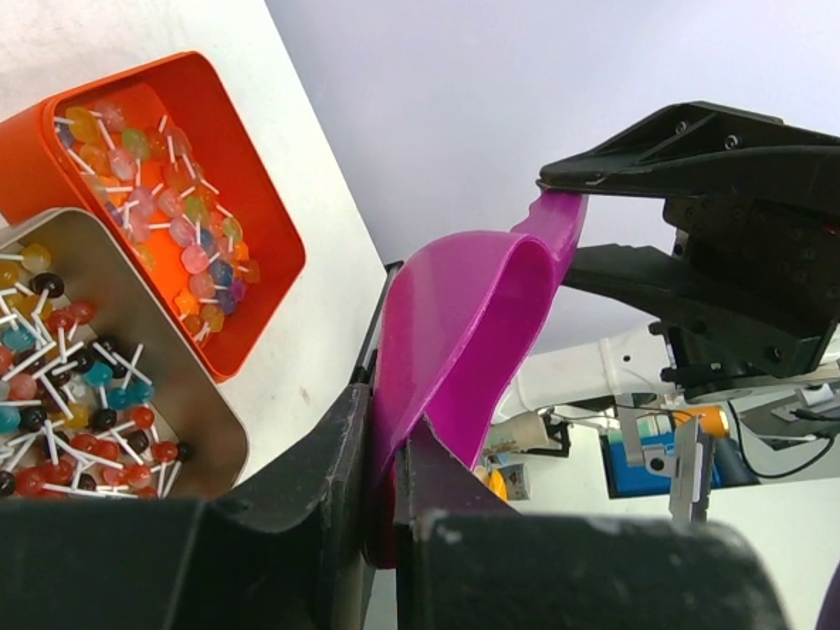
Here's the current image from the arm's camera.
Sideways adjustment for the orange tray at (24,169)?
187 millimeters to the left, roughly.
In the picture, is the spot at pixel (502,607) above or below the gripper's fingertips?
The spot at pixel (502,607) appears below the gripper's fingertips in the picture.
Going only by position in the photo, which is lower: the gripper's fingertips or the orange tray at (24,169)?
In the photo, the gripper's fingertips appear lower than the orange tray at (24,169).
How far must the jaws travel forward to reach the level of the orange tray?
That'd be 158 millimeters.
